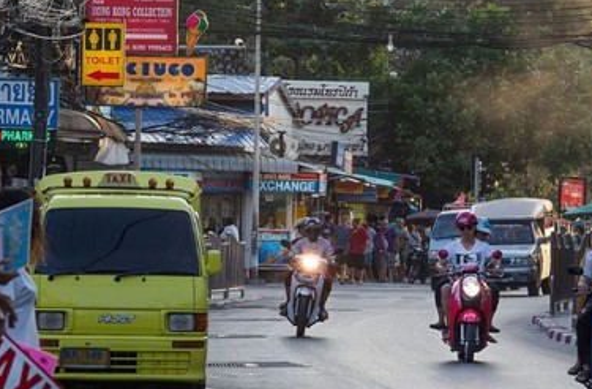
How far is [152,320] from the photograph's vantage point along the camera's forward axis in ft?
50.6

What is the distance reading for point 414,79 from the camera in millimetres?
72471

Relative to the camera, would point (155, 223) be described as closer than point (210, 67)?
Yes

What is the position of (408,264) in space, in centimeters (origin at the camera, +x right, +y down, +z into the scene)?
(343, 215, 5830)

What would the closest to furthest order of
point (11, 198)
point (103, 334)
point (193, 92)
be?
point (11, 198)
point (103, 334)
point (193, 92)

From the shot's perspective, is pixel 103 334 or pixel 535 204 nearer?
pixel 103 334

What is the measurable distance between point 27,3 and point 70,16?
15.2 ft

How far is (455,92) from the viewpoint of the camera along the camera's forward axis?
7126cm

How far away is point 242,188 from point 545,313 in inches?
995

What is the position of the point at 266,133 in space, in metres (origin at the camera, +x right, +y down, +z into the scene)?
(-1.01, -2.04, 63.94)

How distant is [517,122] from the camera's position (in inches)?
2842

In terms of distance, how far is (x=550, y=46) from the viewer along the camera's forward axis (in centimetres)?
7380

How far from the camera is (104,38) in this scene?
126 feet

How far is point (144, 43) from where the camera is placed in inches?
1648

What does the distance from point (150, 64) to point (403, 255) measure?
1777 centimetres

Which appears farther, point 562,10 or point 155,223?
point 562,10

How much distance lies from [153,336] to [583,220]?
59.5 m

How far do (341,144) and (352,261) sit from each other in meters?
14.6

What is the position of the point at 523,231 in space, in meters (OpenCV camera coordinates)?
(5.98, 0.97, 50.14)

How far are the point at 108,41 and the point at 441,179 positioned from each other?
3614 cm

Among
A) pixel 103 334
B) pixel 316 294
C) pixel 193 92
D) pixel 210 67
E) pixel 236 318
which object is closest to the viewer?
pixel 103 334

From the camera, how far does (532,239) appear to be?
49798 mm

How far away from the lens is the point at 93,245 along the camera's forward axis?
16.2 m
